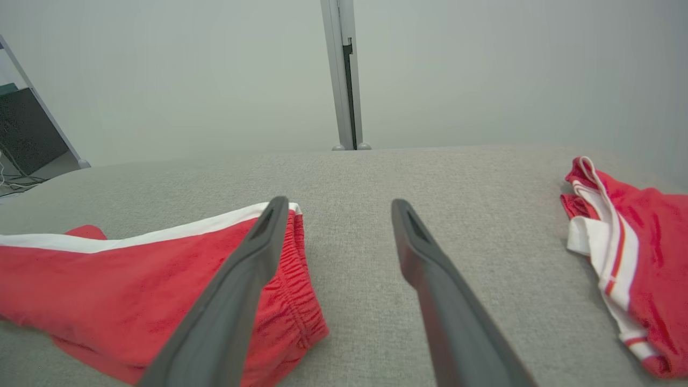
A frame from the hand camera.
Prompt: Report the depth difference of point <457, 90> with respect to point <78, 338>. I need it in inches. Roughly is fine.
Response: Approx. 18 inches

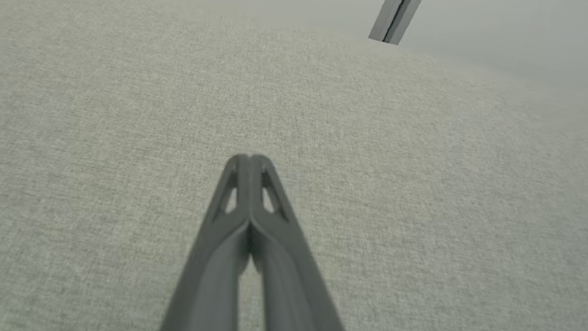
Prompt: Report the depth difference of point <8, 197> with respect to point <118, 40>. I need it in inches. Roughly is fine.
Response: Approx. -4 inches

